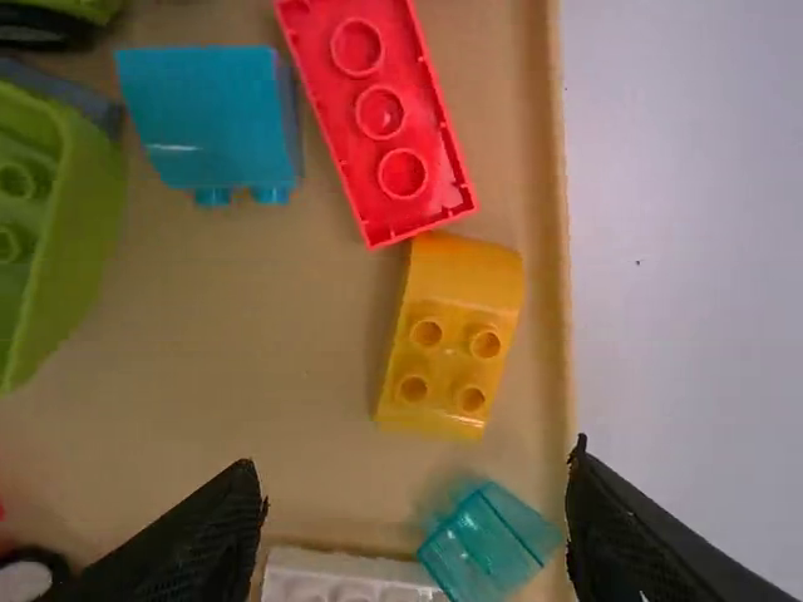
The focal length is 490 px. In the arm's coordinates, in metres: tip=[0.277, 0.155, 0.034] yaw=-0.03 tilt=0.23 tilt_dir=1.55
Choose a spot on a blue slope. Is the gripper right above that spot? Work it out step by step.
Blue slope: pixel (207, 113)
Spot straight below the gripper: (414, 397)
Offset right in the picture ≈ -0.044 m
Offset up in the picture ≈ 0.073 m
Picture right, in the arm's axes = (cos(yaw), sin(yaw)) = (cos(-0.03), sin(-0.03)) = (1.000, -0.030)
Picture up, in the arm's axes = (-sin(yaw), cos(yaw)) = (0.030, 1.000)
Move = offset right · picture right + offset up · picture up = -0.044 · (1.000, -0.030) + 0.073 · (0.030, 1.000) = (-0.042, 0.074) m
Target = tip + move = (0.277, 0.155) + (-0.042, 0.074) = (0.235, 0.229) m
Length of the move = √((-0.042)² + 0.074²) = 0.085 m
Lined up (within 0.02 m)? 0.085 ≥ 0.02, so no
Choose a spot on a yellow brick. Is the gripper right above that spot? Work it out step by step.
Yellow brick: pixel (447, 339)
Spot straight below the gripper: (414, 397)
Offset right in the picture ≈ 0.008 m
Offset up in the picture ≈ 0.017 m
Picture right, in the arm's axes = (cos(yaw), sin(yaw)) = (cos(-0.03), sin(-0.03)) = (1.000, -0.030)
Picture up, in the arm's axes = (-sin(yaw), cos(yaw)) = (0.030, 1.000)
Move = offset right · picture right + offset up · picture up = 0.008 · (1.000, -0.030) + 0.017 · (0.030, 1.000) = (0.009, 0.017) m
Target = tip + move = (0.277, 0.155) + (0.009, 0.017) = (0.286, 0.172) m
Length of the move = √(0.009² + 0.017²) = 0.019 m
Lined up (within 0.02 m)? 0.019 < 0.02, so yes
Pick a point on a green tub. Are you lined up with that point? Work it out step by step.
Green tub: pixel (69, 251)
Spot straight below the gripper: (414, 397)
Offset right in the picture ≈ -0.076 m
Offset up in the picture ≈ 0.044 m
Picture right, in the arm's axes = (cos(yaw), sin(yaw)) = (cos(-0.03), sin(-0.03)) = (1.000, -0.030)
Picture up, in the arm's axes = (-sin(yaw), cos(yaw)) = (0.030, 1.000)
Move = offset right · picture right + offset up · picture up = -0.076 · (1.000, -0.030) + 0.044 · (0.030, 1.000) = (-0.075, 0.046) m
Target = tip + move = (0.277, 0.155) + (-0.075, 0.046) = (0.202, 0.201) m
Length of the move = √((-0.075)² + 0.046²) = 0.088 m
Lined up (within 0.02 m)? 0.088 ≥ 0.02, so no
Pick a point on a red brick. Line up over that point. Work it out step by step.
Red brick: pixel (375, 113)
Spot straight below the gripper: (414, 397)
Offset right in the picture ≈ -0.009 m
Offset up in the picture ≈ 0.075 m
Picture right, in the arm's axes = (cos(yaw), sin(yaw)) = (cos(-0.03), sin(-0.03)) = (1.000, -0.030)
Picture up, in the arm's axes = (-sin(yaw), cos(yaw)) = (0.030, 1.000)
Move = offset right · picture right + offset up · picture up = -0.009 · (1.000, -0.030) + 0.075 · (0.030, 1.000) = (-0.007, 0.075) m
Target = tip + move = (0.277, 0.155) + (-0.007, 0.075) = (0.270, 0.230) m
Length of the move = √((-0.007)² + 0.075²) = 0.075 m
Lined up before moving (within 0.02 m)? 0.075 ≥ 0.02, so no
